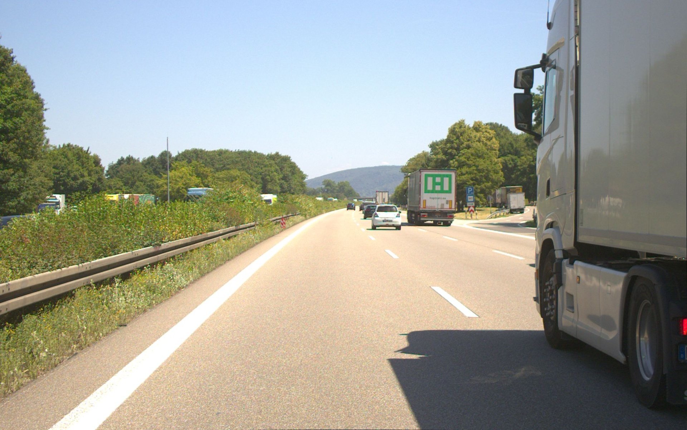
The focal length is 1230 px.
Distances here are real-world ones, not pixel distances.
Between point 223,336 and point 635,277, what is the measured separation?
18.4 feet

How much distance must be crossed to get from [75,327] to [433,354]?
4.01m

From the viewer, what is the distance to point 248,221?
1658 inches

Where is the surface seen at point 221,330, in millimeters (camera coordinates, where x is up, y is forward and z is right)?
(-1405, 14443, -1410)

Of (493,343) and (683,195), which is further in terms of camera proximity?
(493,343)

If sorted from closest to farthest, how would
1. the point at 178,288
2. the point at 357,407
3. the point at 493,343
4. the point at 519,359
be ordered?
1. the point at 357,407
2. the point at 519,359
3. the point at 493,343
4. the point at 178,288

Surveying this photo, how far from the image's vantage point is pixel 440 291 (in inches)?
829

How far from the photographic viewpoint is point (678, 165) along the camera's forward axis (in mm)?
8166

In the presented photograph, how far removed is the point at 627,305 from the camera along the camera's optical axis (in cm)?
973

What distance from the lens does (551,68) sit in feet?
40.7

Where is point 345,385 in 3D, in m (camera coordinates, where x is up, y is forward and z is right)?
(-1.45, 10.23, 0.03)

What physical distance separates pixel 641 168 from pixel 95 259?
857cm

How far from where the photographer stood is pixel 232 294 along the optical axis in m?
20.0

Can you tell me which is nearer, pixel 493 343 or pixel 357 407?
pixel 357 407

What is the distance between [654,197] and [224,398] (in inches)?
142

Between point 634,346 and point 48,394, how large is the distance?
4616 millimetres

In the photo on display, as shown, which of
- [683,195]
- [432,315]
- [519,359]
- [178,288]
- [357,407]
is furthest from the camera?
[178,288]

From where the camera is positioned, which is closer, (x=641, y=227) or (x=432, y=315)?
(x=641, y=227)

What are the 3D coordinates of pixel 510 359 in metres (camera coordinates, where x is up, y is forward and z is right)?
(-1.45, 12.06, 1.66)

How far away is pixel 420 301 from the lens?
62.0 feet

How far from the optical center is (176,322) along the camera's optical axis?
15421 mm

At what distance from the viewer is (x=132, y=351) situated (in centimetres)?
1253

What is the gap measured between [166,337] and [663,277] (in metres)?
6.00
